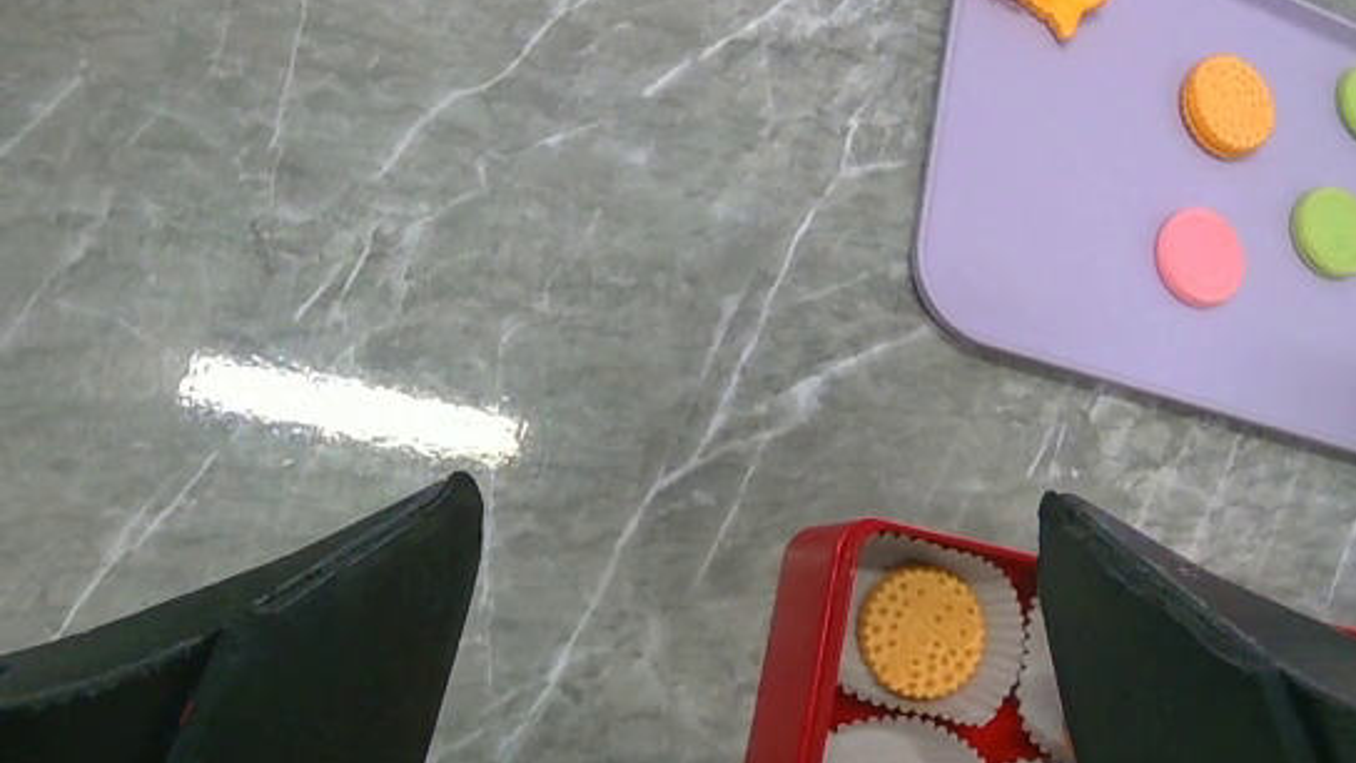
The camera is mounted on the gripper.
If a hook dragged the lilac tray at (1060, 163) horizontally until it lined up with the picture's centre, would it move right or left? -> left
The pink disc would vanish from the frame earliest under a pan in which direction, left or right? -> left
